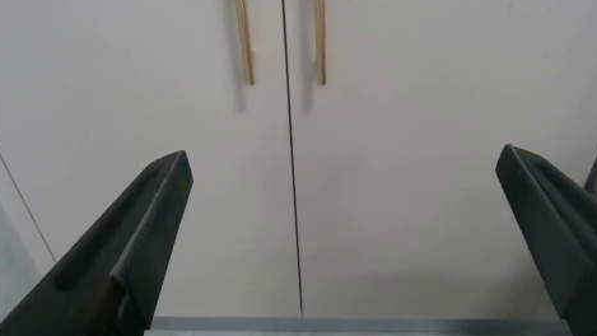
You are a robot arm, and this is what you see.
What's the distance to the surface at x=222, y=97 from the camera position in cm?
The camera is 50.5 centimetres from the surface at x=222, y=97.
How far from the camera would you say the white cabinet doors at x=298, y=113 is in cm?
51.3 centimetres, roughly.
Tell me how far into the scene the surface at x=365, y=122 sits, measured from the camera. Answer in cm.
Approximately 51.5 centimetres.
